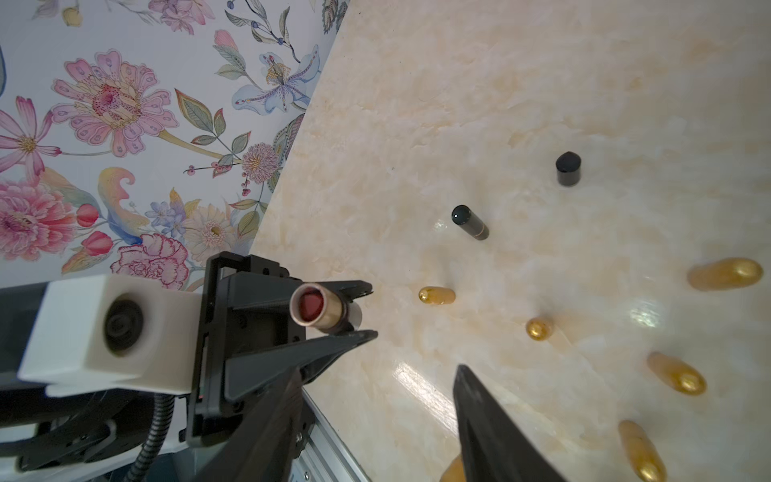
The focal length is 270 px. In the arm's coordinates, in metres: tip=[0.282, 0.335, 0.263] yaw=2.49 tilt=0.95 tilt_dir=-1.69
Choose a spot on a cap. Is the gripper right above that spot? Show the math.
Cap: pixel (568, 169)
Where the gripper would land: (511, 346)
Offset right in the image ~ 0.078 m
Offset up in the image ~ 0.154 m
Image right, in the arm's axes = (cos(yaw), sin(yaw)) = (cos(2.49), sin(2.49)) = (-0.795, 0.606)
Image up, in the arm's axes = (-sin(yaw), cos(yaw)) = (-0.606, -0.795)
Move = offset right * image right + offset up * image up = 0.078 * (-0.795, 0.606) + 0.154 * (-0.606, -0.795) = (-0.155, -0.075) m
New position = tip + move = (0.282, 0.335) + (-0.155, -0.075) = (0.127, 0.260) m
Distance to move = sqrt((-0.155)**2 + (-0.075)**2) = 0.172 m
Lined up (within 0.02 m)? 0.172 >= 0.02, so no
